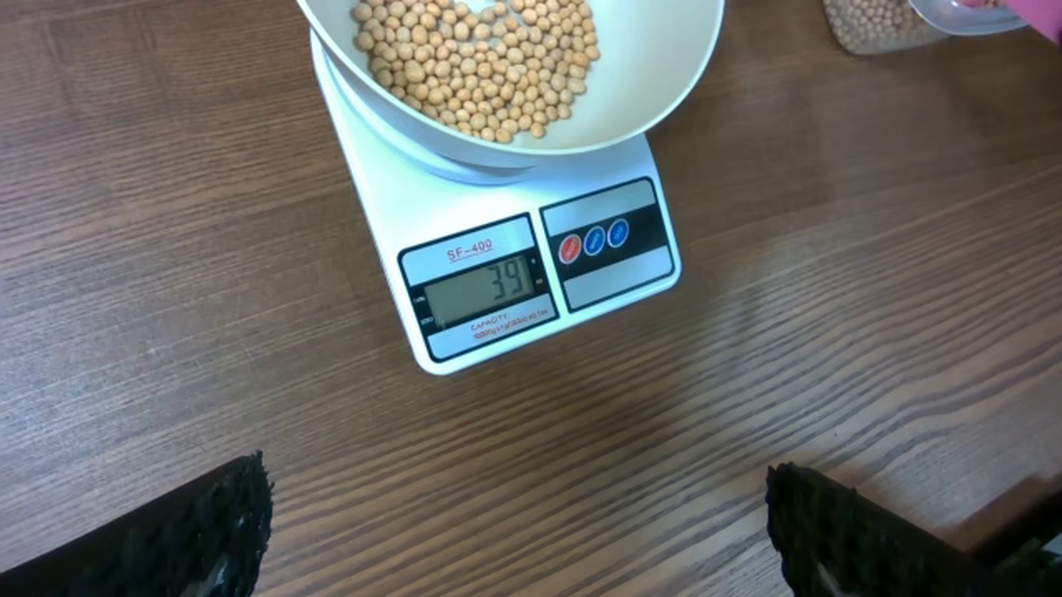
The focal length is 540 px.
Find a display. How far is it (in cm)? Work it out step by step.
Location: (485, 289)
Edges: (431, 308), (528, 274)
Size in the image = sqrt((528 - 431)^2 + (308 - 274)^2) = 103 px
Actual size: about 5.0 cm
Depth = focal length * actual size / size in the image = 540 * 5.0 / 103 = 26.2 cm
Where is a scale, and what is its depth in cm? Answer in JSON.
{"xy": [525, 249], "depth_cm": 26.5}
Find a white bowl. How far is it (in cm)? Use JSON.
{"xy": [657, 35], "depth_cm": 23.4}
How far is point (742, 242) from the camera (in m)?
0.327
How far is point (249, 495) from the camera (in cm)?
8.9
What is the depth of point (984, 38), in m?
0.410
